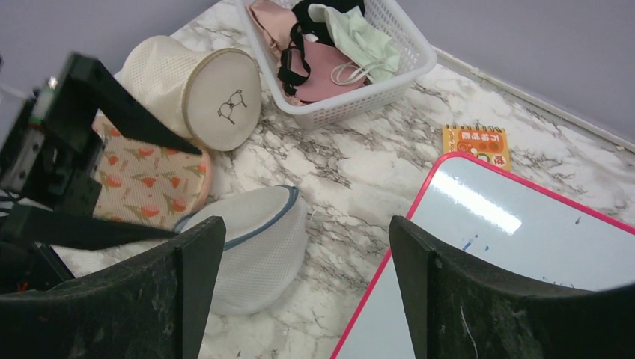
1. Compute the depth of the bag at pixel (x=254, y=247) in camera coordinates. Use mm.
Depth: 385 millimeters.
2. Which one is less deep in the scene, the surface at (x=266, y=19) or the surface at (x=293, y=290)?
Looks like the surface at (x=293, y=290).
3. What's the z-distance of the surface at (x=55, y=214) from the camera (mm)?
Around 212 millimeters.
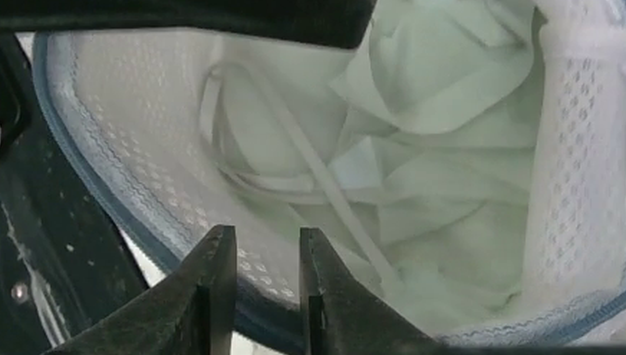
4. Compute the depth of the surface at (x=353, y=10) in camera coordinates. Use mm.
Depth: 92 millimeters.
5. Which one is less deep in the scene, the pale green-white bra at pixel (x=428, y=107) or the surface at (x=355, y=42)?
Looks like the surface at (x=355, y=42).
6. What's the z-distance of the surface at (x=511, y=46) from the camera (mm)?
Around 205 millimeters.
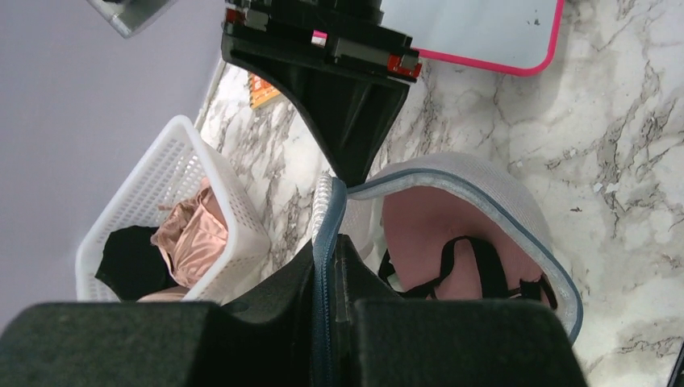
7. Compute the depth of the surface at (x=246, y=49) in camera coordinates. Use mm.
Depth: 160 millimeters.
8. Which one is less deep in the scene, the surface at (x=613, y=163) or the surface at (x=156, y=210)?
Looks like the surface at (x=613, y=163).
9. What's the z-distance of the surface at (x=211, y=102) from the camera (mm)?
Around 661 millimeters.
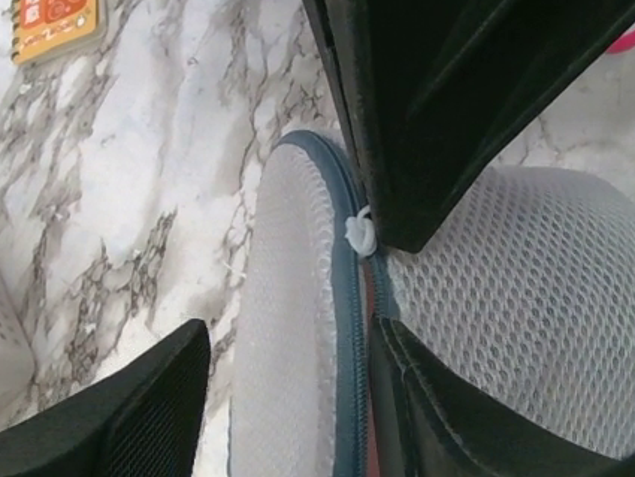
10. Compute the depth of the surface at (x=347, y=26) in camera coordinates. Use mm.
Depth: 115 millimeters.
11. Which one is less deep in the scene, the surface at (x=272, y=11) or the surface at (x=583, y=29)?
Looks like the surface at (x=583, y=29).
12. What's the z-distance of the surface at (x=160, y=121) from the camera (mm)?
Around 428 millimeters.
